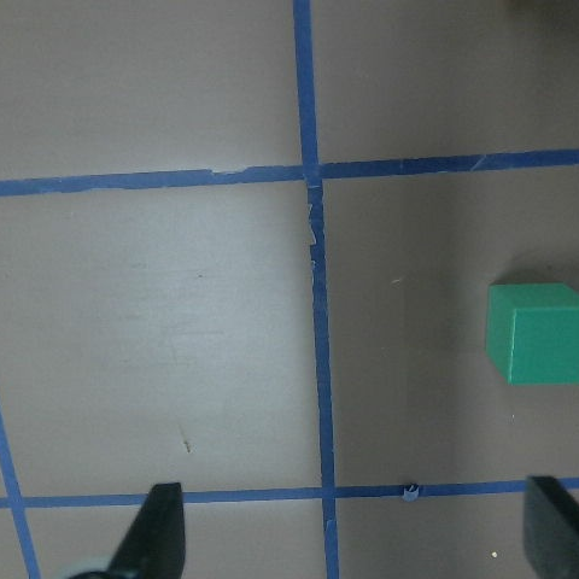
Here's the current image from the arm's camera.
Before grasping the green block at (539, 343), what lateral and vertical alignment move is needed? 0.124 metres to the right and 0.008 metres up in the gripper's own frame.
Project the fingertip-to-green block at (539, 343) vector onto the approach axis: how long is it? Approx. 0.173 metres.
